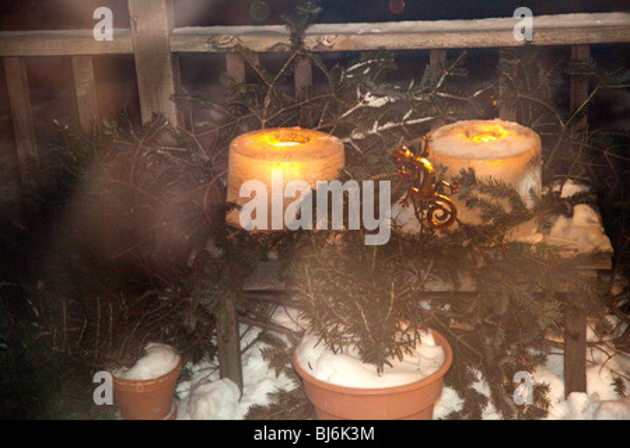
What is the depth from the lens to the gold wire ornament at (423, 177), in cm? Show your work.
Edge pixels: (401, 146), (447, 228)
Actual size parallel to the image plane ~ 29.4 cm
Apparent size = sqrt((447 - 401)**2 + (228 - 146)**2) = 94 px
Focal length ~ 790 px
Distance from the camera = focal length * actual size / apparent size = 790 * 29.4 / 94 = 247.1 cm
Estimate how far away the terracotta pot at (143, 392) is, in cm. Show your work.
Edge pixels: (112, 377), (179, 377)
Actual size parallel to the image plane ~ 23.3 cm
Apparent size = 179 - 112 = 67 px
Distance from the camera = focal length * actual size / apparent size = 790 * 23.3 / 67 = 274.7 cm
